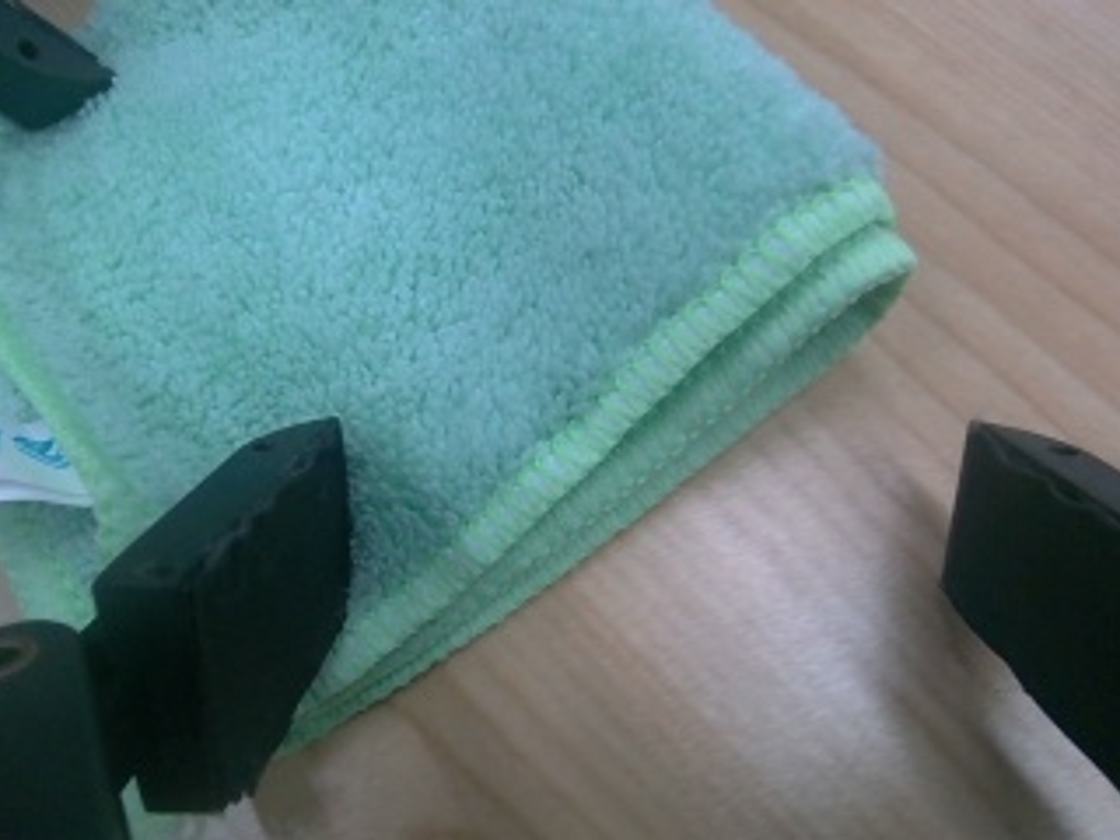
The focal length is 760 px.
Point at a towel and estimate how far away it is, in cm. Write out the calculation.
Position in the image: (488, 225)
Edge pixels: (57, 431), (810, 92)
Apparent size = √((810 − 57)² + (431 − 92)²) = 826 px
Actual size ≈ 10.2 cm
Distance from the camera = focal length × actual size / apparent size = 760 × 10.2 / 826 = 9.4 cm
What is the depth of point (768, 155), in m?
0.088
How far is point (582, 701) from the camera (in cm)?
9.8
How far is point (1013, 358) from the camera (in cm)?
11.5
